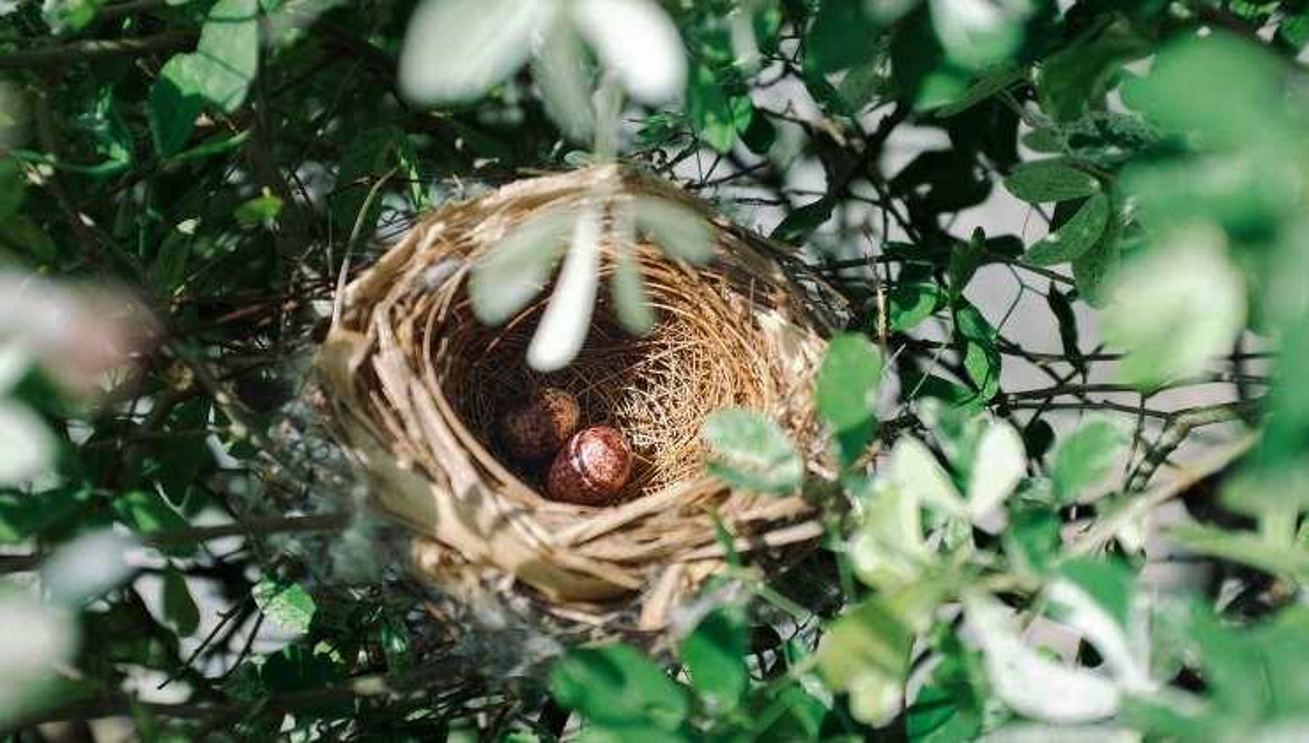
Does the sunlit leaf seen at (1035, 671) lie beyond 200 mm of the camera? Return a boolean. -> true
How far does the twig seen at (1157, 496) lie from the point of view of this shot? -> 378 mm from the camera.
In this image, is the surface at (283, 437) over 300 mm away from the camera? Return a boolean. -> true
From where the camera stands, is the surface at (927, 490) or the surface at (821, 566) closer? -> The surface at (927, 490) is nearer.
Give me the depth of the surface at (29, 335). -> Looks like 370 mm.
